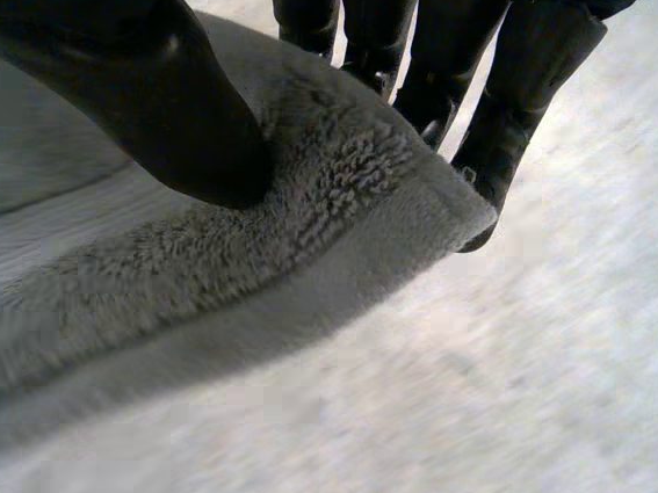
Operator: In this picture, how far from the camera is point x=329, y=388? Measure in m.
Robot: about 0.575 m
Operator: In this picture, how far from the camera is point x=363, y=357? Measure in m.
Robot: about 0.593 m
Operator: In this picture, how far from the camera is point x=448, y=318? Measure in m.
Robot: about 0.619 m
